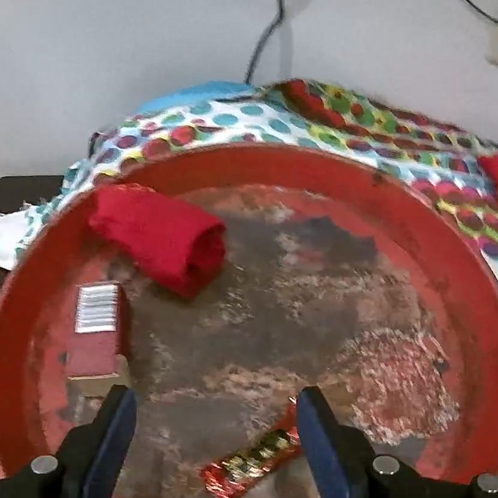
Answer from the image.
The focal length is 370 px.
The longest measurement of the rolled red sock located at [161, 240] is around 3.9 inches.
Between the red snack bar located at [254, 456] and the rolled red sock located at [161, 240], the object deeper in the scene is the rolled red sock.
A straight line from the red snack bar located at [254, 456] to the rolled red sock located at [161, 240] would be 5.1 inches long.
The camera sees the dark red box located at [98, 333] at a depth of 7.7 inches.
